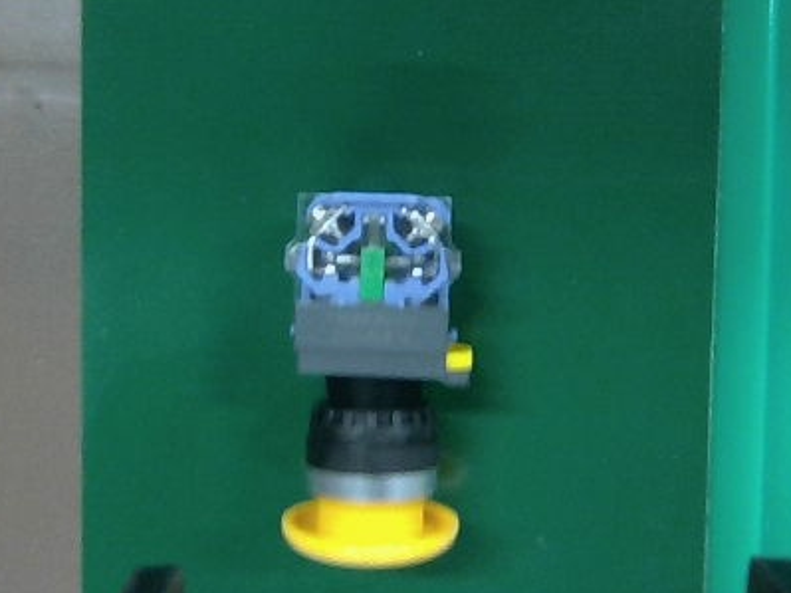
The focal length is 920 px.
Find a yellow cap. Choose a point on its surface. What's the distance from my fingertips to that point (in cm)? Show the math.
Where the fingertips would meet: pixel (462, 590), depth: about 16.0 cm
Yellow cap: pixel (345, 534), depth: about 19.0 cm
Ahead = object depth - fingertip depth = 19.0 - 16.0 = 3.0 cm
Right of the fingertips: about -2.2 cm
Down from the fingertips: about 0.0 cm
Straight-line distance = sqrt(ahead^2 + right^2 + down^2) = sqrt(3.0^2 + (-2.2)^2 + 0.0^2) = 3.7 cm
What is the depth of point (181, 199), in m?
0.213
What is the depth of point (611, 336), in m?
0.209
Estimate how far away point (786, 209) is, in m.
0.273
